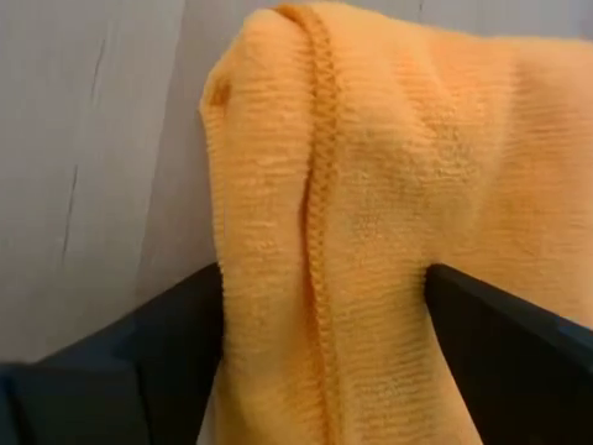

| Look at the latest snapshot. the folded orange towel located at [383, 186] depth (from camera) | 3.9 in |
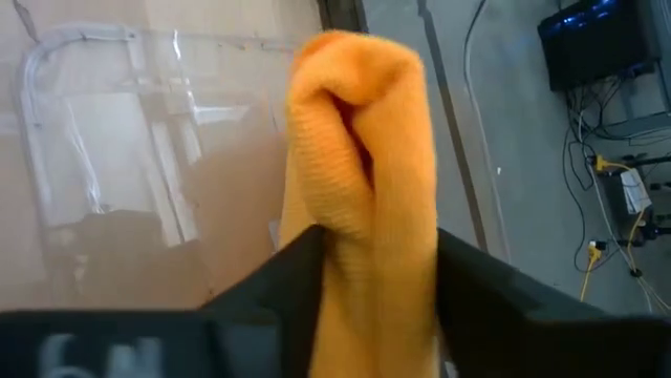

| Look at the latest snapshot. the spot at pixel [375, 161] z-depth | 3.3 in |
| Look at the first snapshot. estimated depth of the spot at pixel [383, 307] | 4.1 in |
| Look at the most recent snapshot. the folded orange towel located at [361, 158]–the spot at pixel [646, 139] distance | 136.7 in |
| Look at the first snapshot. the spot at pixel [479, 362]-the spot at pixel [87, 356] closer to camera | The spot at pixel [87, 356] |
